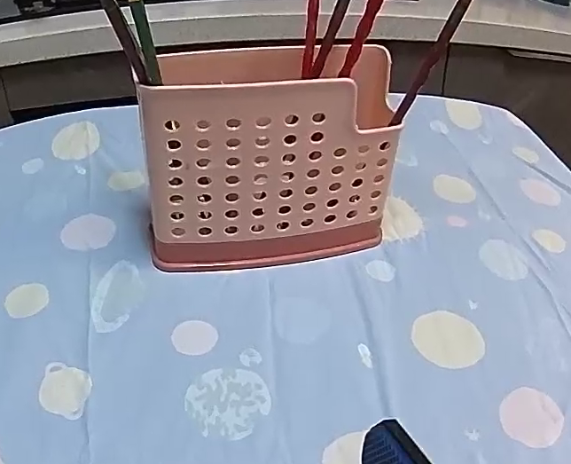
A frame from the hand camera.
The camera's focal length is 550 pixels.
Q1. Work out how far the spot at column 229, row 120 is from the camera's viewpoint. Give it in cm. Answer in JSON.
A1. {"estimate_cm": 33.9}

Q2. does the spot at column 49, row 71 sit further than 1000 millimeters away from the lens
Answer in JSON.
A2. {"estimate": false}

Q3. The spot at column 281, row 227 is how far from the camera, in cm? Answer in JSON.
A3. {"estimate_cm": 40.2}

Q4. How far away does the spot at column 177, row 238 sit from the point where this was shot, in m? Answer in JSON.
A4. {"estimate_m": 0.387}

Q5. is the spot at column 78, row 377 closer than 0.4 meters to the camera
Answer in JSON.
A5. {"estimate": true}

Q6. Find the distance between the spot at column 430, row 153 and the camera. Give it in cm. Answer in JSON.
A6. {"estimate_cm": 57.1}

